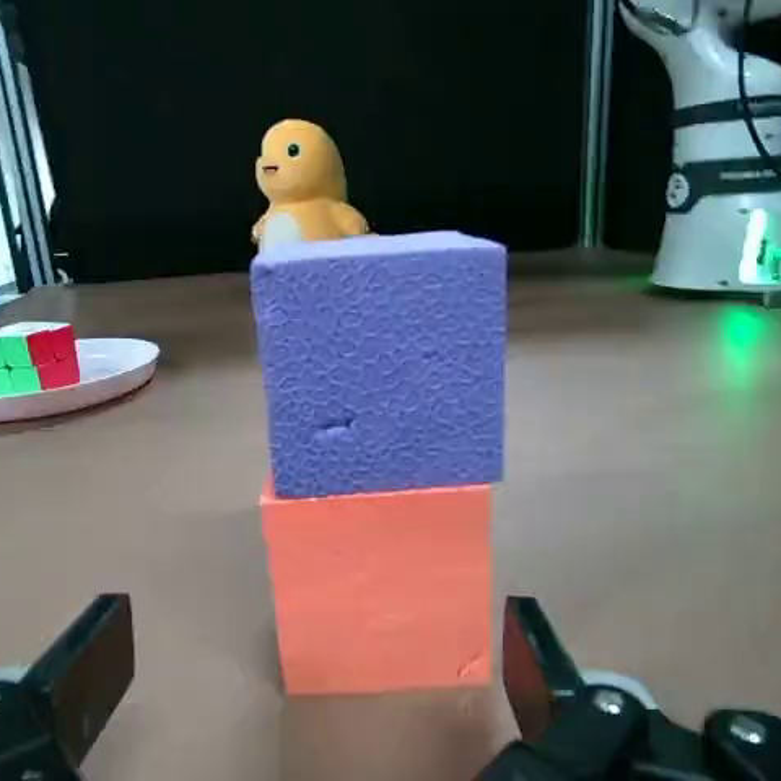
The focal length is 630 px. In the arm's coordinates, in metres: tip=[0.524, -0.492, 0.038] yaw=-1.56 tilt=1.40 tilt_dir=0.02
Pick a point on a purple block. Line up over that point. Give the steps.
Purple block: at (379, 362)
Spot straight below the gripper: (337, 734)
Error right in the image ≈ 0.018 m
Error up in the image ≈ 0.014 m
Image right, in the arm's axes = (cos(yaw), sin(yaw)) = (cos(-1.56), sin(-1.56)) = (0.011, -1.000)
Image up, in the arm's axes = (-sin(yaw), cos(yaw)) = (1.000, 0.011)
Move = error right × image right + error up × image up = 0.018 × (0.011, -1.000) + 0.014 × (1.000, 0.011) = (0.014, -0.018) m
Target = tip + move = (0.524, -0.492) + (0.014, -0.018) = (0.538, -0.510) m
Length of the move = √(0.014² + (-0.018)²) = 0.023 m
Already lined up (within 0.02 m)? 0.023 ≥ 0.02, so no
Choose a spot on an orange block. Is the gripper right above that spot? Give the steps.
Orange block: at (378, 586)
Spot straight below the gripper: (337, 734)
Error right in the image ≈ 0.013 m
Error up in the image ≈ 0.015 m
Image right, in the arm's axes = (cos(yaw), sin(yaw)) = (cos(-1.56), sin(-1.56)) = (0.011, -1.000)
Image up, in the arm's axes = (-sin(yaw), cos(yaw)) = (1.000, 0.011)
Move = error right × image right + error up × image up = 0.013 × (0.011, -1.000) + 0.015 × (1.000, 0.011) = (0.015, -0.013) m
Target = tip + move = (0.524, -0.492) + (0.015, -0.013) = (0.539, -0.505) m
Length of the move = √(0.015² + (-0.013)²) = 0.01985 m
Lined up (within 0.02 m)? 0.01985 < 0.02, so yes
